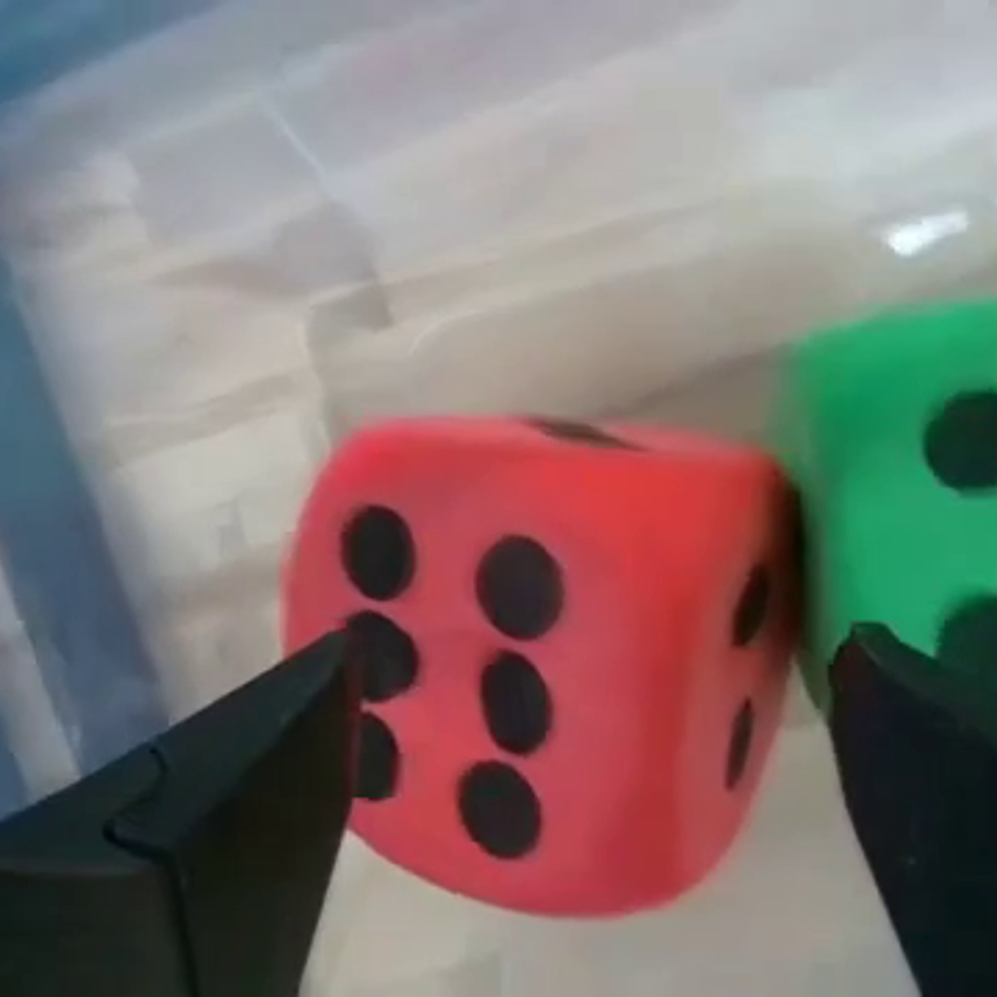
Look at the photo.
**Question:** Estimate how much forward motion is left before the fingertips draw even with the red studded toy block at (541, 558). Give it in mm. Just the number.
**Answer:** 35

